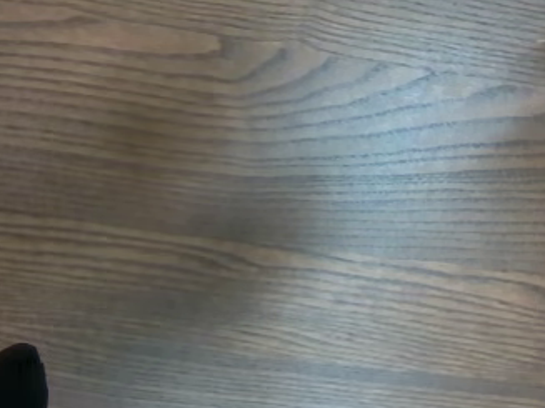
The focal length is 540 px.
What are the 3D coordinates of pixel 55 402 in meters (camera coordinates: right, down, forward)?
(-0.133, 0.122, 0.351)

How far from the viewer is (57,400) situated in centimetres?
35.1

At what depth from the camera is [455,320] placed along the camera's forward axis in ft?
1.122

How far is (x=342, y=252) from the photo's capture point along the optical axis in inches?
13.32

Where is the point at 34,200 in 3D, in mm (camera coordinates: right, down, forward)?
(-142, -2, 338)

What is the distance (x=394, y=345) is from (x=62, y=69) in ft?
0.869

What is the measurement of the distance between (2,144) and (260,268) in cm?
17.1

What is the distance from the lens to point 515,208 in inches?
13.17

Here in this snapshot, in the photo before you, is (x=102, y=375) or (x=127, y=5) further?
(x=102, y=375)

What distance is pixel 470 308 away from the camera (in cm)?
34.1

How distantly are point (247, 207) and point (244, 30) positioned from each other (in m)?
0.107

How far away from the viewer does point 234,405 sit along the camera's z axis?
1.146 ft

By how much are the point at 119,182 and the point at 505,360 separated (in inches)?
10.67

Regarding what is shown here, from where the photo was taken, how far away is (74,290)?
34.3cm

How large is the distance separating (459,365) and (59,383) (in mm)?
252

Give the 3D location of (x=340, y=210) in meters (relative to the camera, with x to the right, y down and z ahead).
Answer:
(0.043, 0.004, 0.336)

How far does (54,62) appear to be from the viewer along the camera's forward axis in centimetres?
33.0

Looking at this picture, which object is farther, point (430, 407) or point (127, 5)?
point (430, 407)

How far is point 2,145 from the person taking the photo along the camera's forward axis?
33.5 centimetres

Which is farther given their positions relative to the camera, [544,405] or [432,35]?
[544,405]

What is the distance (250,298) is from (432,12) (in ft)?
0.691
